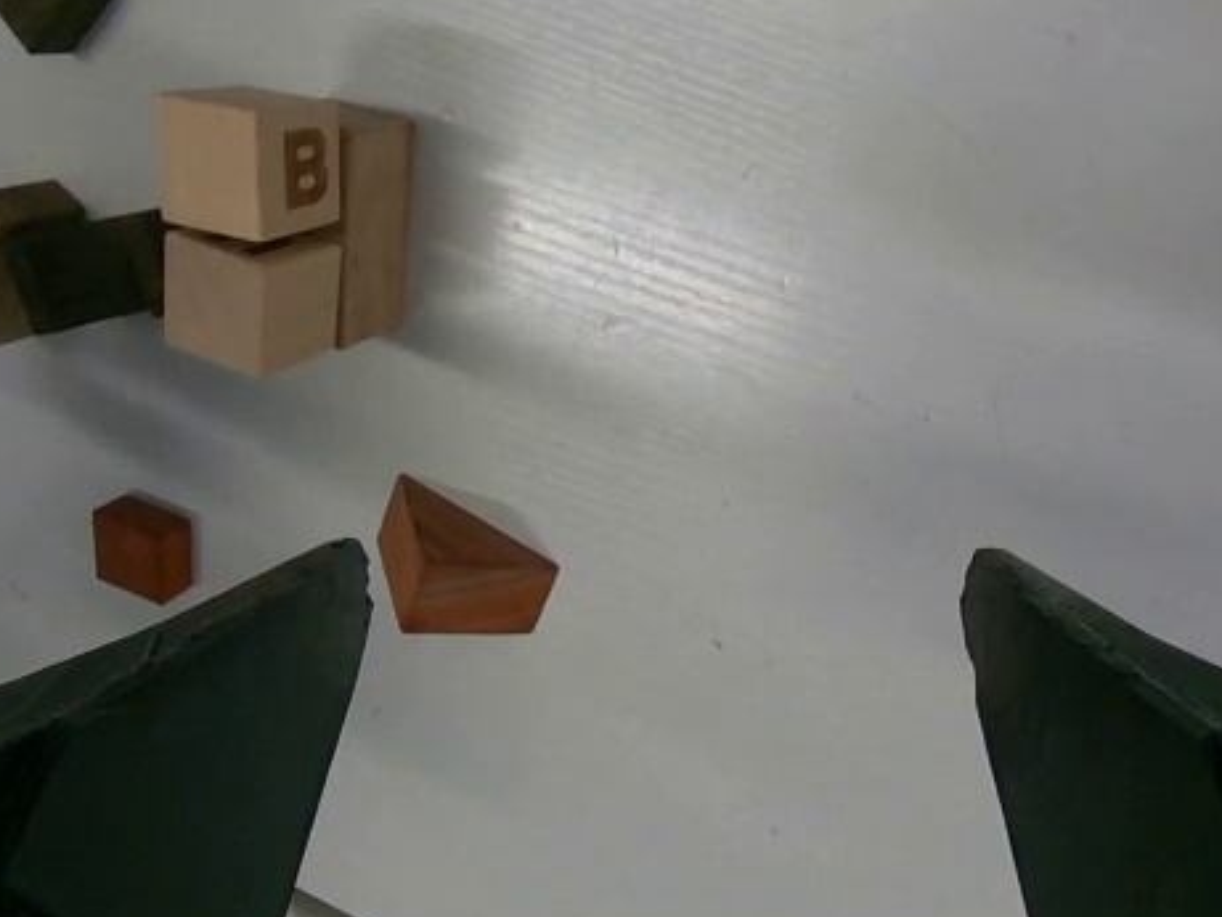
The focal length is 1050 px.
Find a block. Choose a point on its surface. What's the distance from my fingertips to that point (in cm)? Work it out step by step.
Where the fingertips would meet: pixel (662, 566), depth ≈ 14.9 cm
Block: pixel (245, 152), depth ≈ 23.2 cm
Forward = object depth − fingertip depth = 23.2 − 14.9 = 8.3 cm
Right of the fingertips ≈ -9.7 cm
Down from the fingertips ≈ -8.2 cm
Straight-line distance = √(forward² + right² + down²) = √(8.3² + (-9.7)² + (-8.2)²) = 15.2 cm
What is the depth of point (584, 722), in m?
0.339
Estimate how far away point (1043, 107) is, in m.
0.232
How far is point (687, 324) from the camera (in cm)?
27.8
